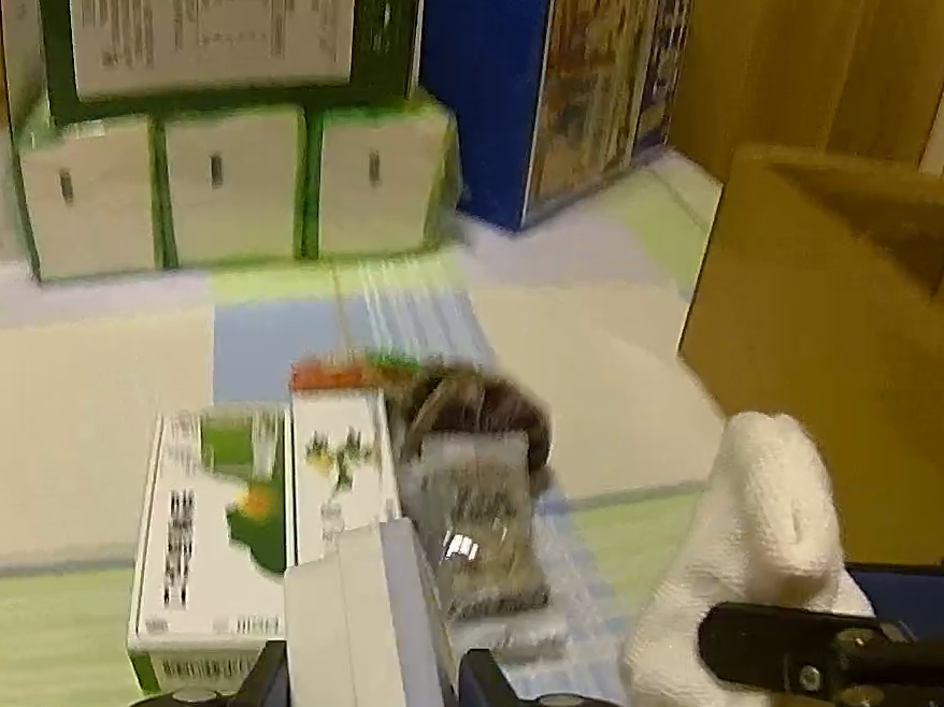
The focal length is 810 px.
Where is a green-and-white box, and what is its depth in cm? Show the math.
Position in the image: (346, 469)
Endpoints: (294, 478), (395, 473)
Size in pixels = √((395 - 294)² + (478 - 473)²) = 101 px
Actual size ≈ 3.9 cm
Depth = focal length · actual size / size in pixels = 810 · 3.9 / 101 = 31.3 cm
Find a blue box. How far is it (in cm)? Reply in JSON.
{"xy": [555, 12], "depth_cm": 42.3}
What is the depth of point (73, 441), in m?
0.351
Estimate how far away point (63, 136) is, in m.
0.384
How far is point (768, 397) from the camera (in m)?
0.353
